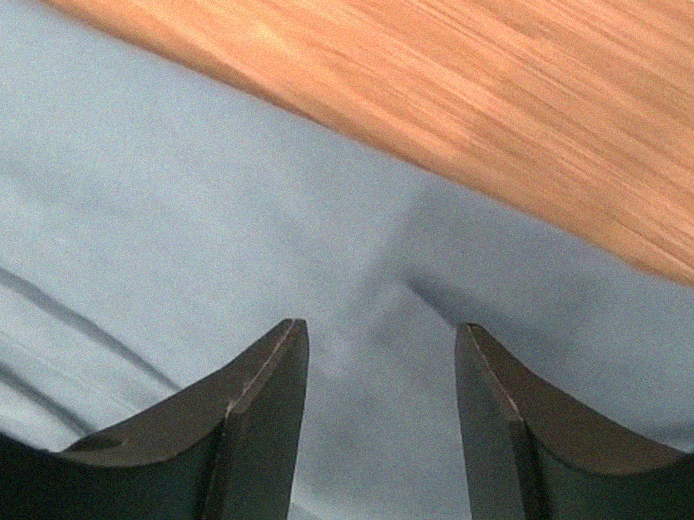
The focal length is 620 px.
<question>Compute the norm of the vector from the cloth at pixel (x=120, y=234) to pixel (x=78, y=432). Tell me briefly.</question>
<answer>That's roughly 7.1 cm.</answer>
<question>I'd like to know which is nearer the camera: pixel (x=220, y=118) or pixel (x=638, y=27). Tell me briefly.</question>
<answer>Pixel (x=638, y=27), by the look of it.</answer>
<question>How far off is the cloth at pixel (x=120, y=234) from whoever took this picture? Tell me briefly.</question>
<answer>21.7 cm, roughly.</answer>
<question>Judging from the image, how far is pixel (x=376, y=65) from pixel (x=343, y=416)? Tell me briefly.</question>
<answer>Around 11.2 cm, point to point.</answer>
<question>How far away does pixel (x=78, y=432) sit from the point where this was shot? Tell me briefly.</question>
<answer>The camera is 22.0 cm from pixel (x=78, y=432).</answer>
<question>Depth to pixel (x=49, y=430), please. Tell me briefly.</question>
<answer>It's roughly 22.3 cm from the lens.</answer>
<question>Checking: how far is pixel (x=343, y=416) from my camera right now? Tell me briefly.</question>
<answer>It's about 19.6 cm away.</answer>
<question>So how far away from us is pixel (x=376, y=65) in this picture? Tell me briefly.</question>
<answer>Close to 19.6 cm.</answer>
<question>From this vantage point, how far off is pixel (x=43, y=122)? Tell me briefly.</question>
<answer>It's 22.5 cm away.</answer>
